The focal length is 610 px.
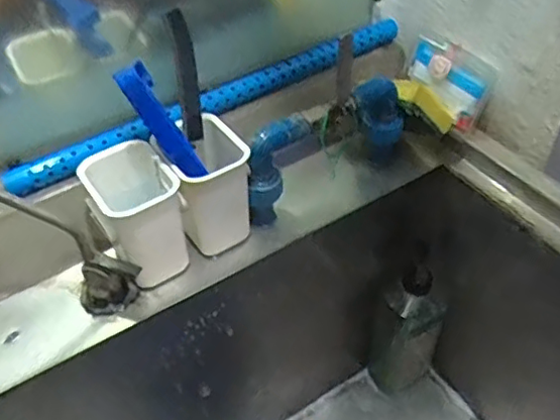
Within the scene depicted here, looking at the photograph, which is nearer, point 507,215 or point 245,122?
point 507,215

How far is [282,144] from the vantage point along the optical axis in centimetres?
59.4

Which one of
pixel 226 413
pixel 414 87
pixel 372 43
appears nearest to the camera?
pixel 414 87

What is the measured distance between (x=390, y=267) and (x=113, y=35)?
446 mm

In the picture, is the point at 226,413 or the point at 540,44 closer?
the point at 540,44

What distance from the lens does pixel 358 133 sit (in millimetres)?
674

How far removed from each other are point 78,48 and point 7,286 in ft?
0.922

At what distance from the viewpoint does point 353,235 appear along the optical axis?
2.589ft

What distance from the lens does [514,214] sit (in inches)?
25.65

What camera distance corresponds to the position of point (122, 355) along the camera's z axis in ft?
2.972

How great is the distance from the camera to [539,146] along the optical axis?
0.671 m

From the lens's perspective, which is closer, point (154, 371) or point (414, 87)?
point (414, 87)

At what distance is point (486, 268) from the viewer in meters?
0.720

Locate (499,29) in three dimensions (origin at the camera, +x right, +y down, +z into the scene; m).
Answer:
(0.231, -0.190, 0.643)

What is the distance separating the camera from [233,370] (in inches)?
36.21

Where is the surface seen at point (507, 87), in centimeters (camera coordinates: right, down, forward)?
(24.6, -13.3, 66.2)

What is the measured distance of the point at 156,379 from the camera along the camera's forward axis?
2.968 ft

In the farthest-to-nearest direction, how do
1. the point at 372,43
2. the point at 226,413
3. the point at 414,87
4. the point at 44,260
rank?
the point at 226,413 > the point at 372,43 > the point at 414,87 > the point at 44,260

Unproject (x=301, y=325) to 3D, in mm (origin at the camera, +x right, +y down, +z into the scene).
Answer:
(33, 181, 956)

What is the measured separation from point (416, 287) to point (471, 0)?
0.344m

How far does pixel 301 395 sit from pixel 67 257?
453 millimetres

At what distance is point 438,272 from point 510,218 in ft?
0.538

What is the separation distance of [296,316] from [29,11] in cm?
56.3
